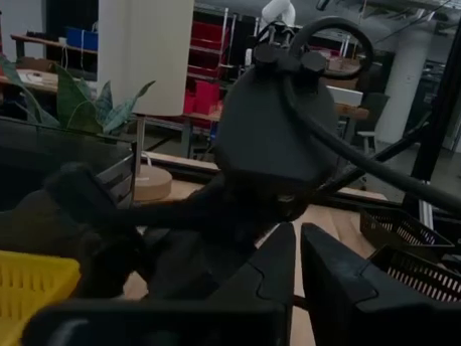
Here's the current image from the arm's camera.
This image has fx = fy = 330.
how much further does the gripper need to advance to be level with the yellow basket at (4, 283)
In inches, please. ~4.7in
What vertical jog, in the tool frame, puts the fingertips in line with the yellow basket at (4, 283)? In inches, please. down: 4.3in
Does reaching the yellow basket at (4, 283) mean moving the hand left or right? left
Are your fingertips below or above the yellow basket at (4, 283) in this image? above
